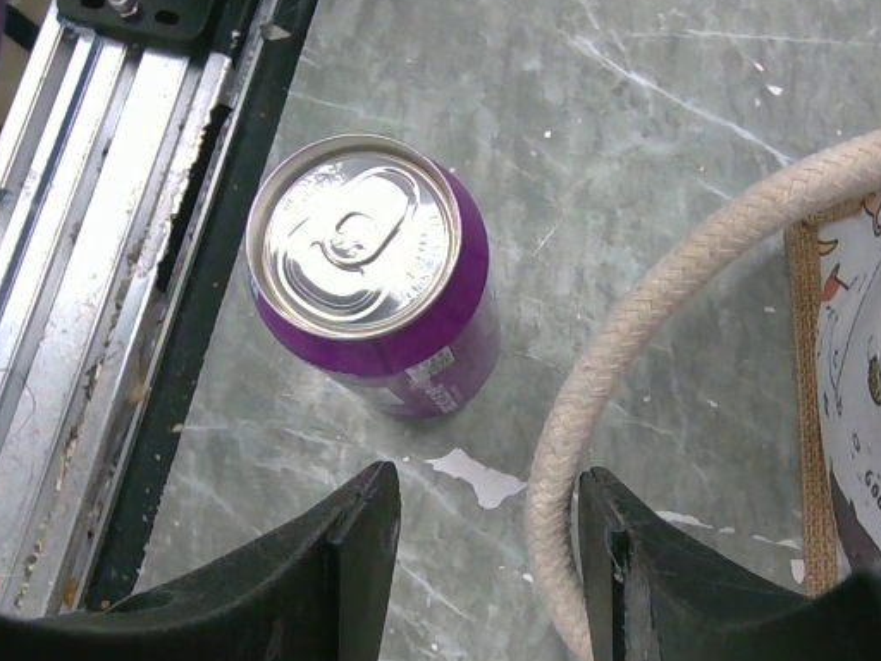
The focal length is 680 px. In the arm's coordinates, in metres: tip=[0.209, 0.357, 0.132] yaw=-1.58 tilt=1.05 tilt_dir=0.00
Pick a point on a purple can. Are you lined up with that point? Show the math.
Purple can: pixel (365, 238)
Where the gripper would land if lowered straight down: (512, 490)
Error right in the image ~ -0.035 m
Error up in the image ~ 0.058 m
Image right, in the arm's axes = (cos(yaw), sin(yaw)) = (cos(-1.58), sin(-1.58)) = (-0.009, -1.000)
Image up, in the arm's axes = (-sin(yaw), cos(yaw)) = (1.000, -0.009)
Move = error right * image right + error up * image up = -0.035 * (-0.009, -1.000) + 0.058 * (1.000, -0.009) = (0.058, 0.034) m
Goal = tip + move = (0.209, 0.357) + (0.058, 0.034) = (0.267, 0.391) m
Length of the move = sqrt(0.058**2 + 0.034**2) = 0.067 m
Lined up (within 0.02 m)? 0.067 >= 0.02, so no
